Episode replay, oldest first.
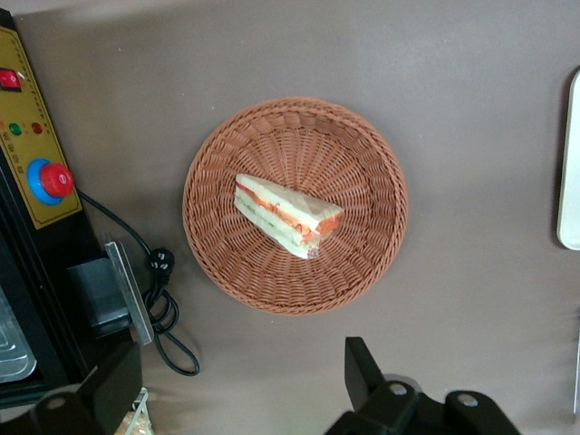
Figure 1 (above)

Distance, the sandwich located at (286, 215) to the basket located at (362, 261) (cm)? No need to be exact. 16 centimeters.
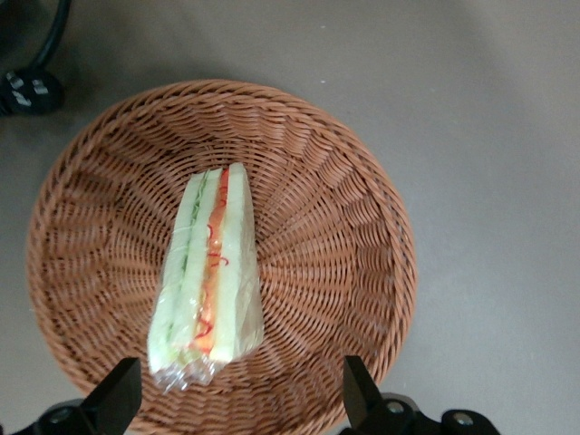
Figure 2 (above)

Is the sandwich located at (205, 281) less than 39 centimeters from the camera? Yes.
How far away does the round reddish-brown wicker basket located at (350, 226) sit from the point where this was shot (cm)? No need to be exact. 30 centimeters.
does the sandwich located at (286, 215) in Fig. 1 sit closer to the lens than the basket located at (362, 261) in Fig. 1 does Yes.
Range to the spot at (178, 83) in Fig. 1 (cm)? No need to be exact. 46 centimeters.
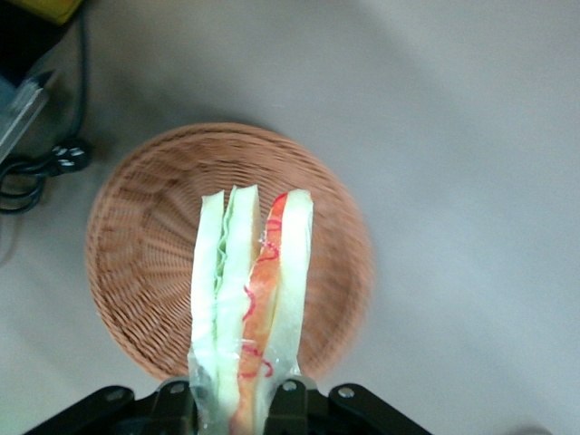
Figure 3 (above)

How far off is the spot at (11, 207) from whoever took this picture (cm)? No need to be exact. 41 centimeters.
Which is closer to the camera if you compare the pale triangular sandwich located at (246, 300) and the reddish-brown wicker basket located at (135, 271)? The pale triangular sandwich.
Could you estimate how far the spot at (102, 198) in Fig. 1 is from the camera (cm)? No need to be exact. 51 centimeters.
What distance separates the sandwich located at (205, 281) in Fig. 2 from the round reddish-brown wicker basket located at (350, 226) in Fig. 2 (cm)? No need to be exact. 13 centimeters.
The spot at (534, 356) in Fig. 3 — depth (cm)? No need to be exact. 39 centimeters.
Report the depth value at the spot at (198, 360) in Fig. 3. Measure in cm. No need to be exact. 11 centimeters.
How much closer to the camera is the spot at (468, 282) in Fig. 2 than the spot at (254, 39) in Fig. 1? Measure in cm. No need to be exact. 14 centimeters.
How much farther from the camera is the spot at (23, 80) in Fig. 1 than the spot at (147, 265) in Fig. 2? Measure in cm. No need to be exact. 12 centimeters.
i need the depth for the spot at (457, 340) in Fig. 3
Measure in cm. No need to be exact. 39 centimeters.
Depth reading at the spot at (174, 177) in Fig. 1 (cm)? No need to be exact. 50 centimeters.
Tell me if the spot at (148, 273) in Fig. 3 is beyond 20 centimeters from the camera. Yes.
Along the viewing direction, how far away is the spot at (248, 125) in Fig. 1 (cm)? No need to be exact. 44 centimeters.
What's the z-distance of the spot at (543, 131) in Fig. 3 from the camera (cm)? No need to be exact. 35 centimeters.
